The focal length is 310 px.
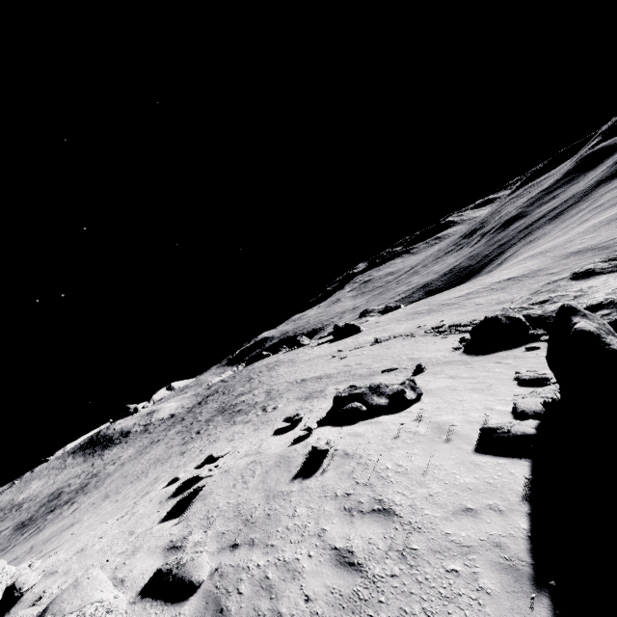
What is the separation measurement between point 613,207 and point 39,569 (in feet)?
317

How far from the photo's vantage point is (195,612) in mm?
4555

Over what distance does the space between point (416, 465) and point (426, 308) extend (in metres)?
47.1

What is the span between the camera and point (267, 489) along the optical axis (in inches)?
289

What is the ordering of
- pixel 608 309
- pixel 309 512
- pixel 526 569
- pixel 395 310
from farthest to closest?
pixel 395 310
pixel 608 309
pixel 309 512
pixel 526 569

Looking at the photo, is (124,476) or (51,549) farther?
(124,476)

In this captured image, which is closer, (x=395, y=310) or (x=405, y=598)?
(x=405, y=598)

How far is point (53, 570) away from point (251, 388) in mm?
28275

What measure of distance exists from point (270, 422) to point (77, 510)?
564 inches

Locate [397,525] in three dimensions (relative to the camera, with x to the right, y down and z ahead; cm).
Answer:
(147, 360, 510)

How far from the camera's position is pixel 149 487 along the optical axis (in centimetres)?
1273

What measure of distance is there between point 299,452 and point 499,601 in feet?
18.0

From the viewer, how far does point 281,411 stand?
59.5 ft

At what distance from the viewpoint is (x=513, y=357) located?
598 inches

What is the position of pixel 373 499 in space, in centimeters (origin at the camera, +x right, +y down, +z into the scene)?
(124, 363, 586)

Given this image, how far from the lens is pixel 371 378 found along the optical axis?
1811 cm

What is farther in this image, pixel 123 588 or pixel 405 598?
pixel 123 588

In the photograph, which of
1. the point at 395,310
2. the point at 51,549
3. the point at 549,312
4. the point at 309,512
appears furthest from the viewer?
the point at 395,310

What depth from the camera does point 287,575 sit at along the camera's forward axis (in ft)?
15.5

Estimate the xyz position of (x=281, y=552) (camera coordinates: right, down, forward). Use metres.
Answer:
(-0.46, 4.11, 5.18)

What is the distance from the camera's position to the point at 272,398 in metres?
23.5

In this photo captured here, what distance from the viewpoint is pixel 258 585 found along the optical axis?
4684 millimetres

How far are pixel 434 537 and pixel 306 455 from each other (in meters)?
4.02
